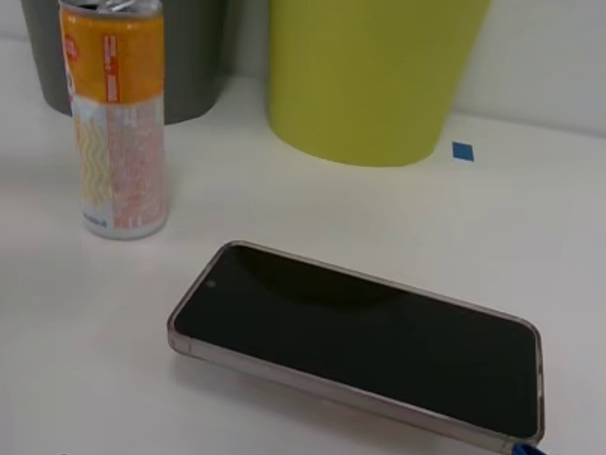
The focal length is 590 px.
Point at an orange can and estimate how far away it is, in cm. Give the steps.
Pixel: (114, 51)
Endpoints: (72, 115), (162, 109)
Apparent size = √((162 − 72)² + (115 − 109)²) = 90 px
Actual size ≈ 4.8 cm
Depth = focal length × actual size ÷ apparent size = 590 × 4.8 ÷ 90 = 31.5 cm
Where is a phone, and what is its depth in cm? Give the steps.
Pixel: (422, 359)
Endpoints: (191, 288), (541, 395)
Apparent size = √((541 − 191)² + (395 − 288)²) = 366 px
Actual size ≈ 16.1 cm
Depth = focal length × actual size ÷ apparent size = 590 × 16.1 ÷ 366 = 26.0 cm
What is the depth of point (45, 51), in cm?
47.3
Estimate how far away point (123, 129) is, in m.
0.318
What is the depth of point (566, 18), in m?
0.557
